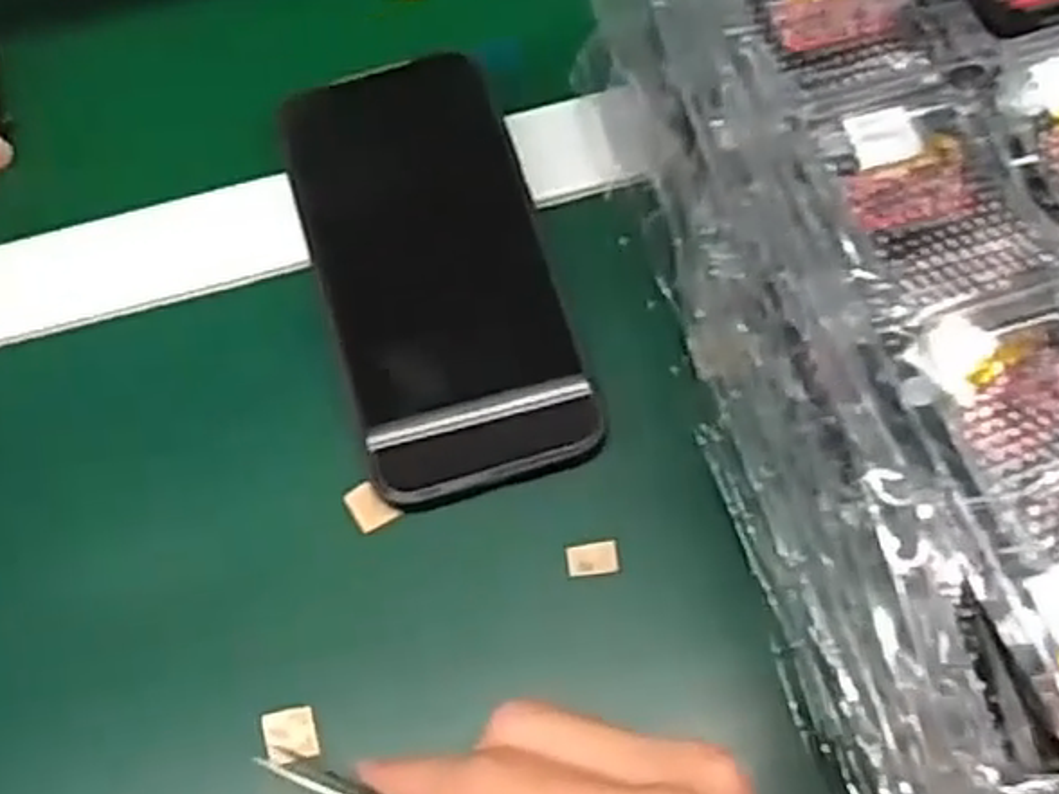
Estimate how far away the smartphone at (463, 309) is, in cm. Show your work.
Edges: (376, 68), (500, 484)
True size parallel to the image plane ~ 14.9 cm
Size in the image = sqrt((500 - 376)**2 + (484 - 68)**2) = 434 px
Focal length ~ 1180 px
Depth = focal length * true size / size in the image = 1180 * 14.9 / 434 = 40.5 cm
